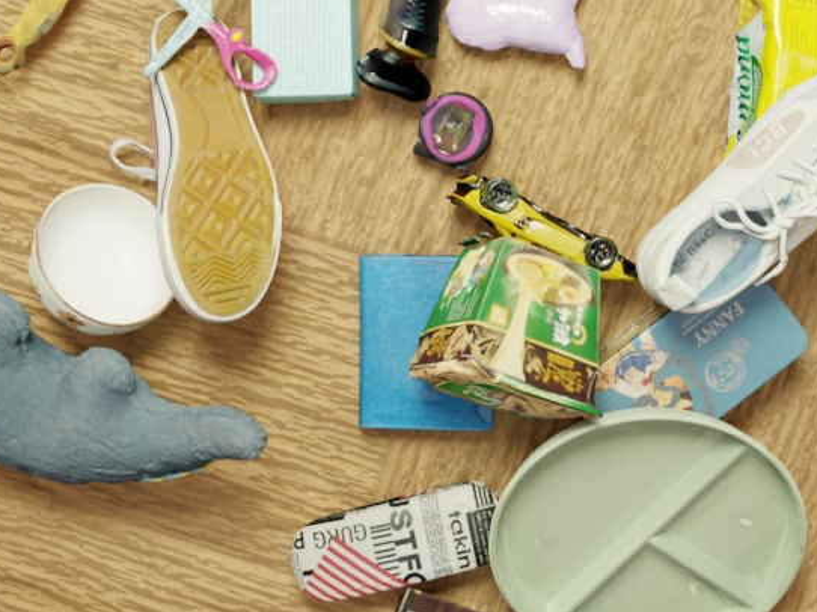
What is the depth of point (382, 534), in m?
1.00
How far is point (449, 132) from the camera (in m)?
1.02
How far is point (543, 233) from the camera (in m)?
1.00
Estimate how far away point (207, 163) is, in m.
0.98
